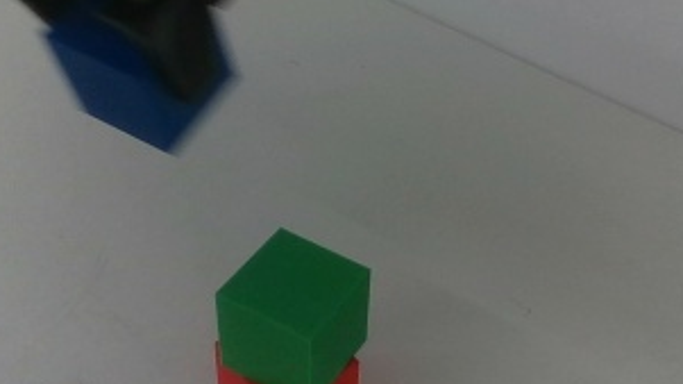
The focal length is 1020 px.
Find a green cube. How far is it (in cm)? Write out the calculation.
Pixel: (293, 296)
Edge pixels: (257, 380), (326, 250)
Size in the image = √((326 − 257)² + (380 − 250)²) = 147 px
Physical size ≈ 6.7 cm
Depth = focal length × physical size ÷ size in the image = 1020 × 6.7 ÷ 147 = 46.5 cm
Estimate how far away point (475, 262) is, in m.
0.602
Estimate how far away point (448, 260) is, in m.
0.603
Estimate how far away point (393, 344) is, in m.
0.556
